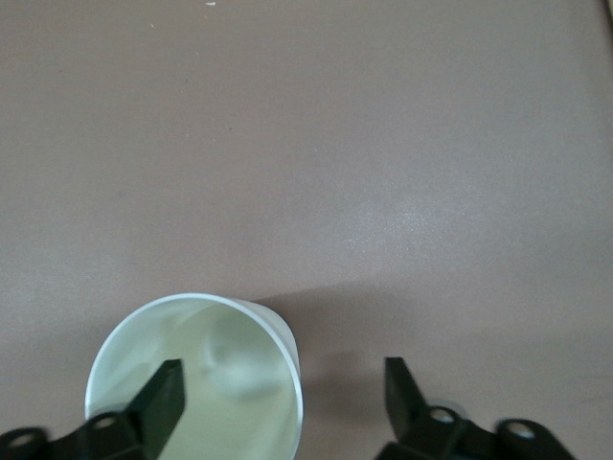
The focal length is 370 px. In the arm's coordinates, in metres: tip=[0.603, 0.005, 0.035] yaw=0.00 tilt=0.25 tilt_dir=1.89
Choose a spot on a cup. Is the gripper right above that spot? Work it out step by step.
Cup: at (235, 345)
Where the gripper would land: (291, 353)
Gap right in the picture ~ -0.032 m
Gap up in the picture ~ 0.002 m
Picture right, in the arm's axes = (cos(yaw), sin(yaw)) = (cos(0.00), sin(0.00)) = (1.000, 0.000)
Picture up, in the arm's axes = (-sin(yaw), cos(yaw)) = (0.000, 1.000)
Move = gap right * picture right + gap up * picture up = -0.032 * (1.000, 0.000) + 0.002 * (0.000, 1.000) = (-0.032, 0.002) m
Goal = tip + move = (0.603, 0.005) + (-0.032, 0.002) = (0.571, 0.007) m
Length of the move = sqrt((-0.032)**2 + 0.002**2) = 0.032 m
Lined up (within 0.02 m)? 0.032 >= 0.02, so no
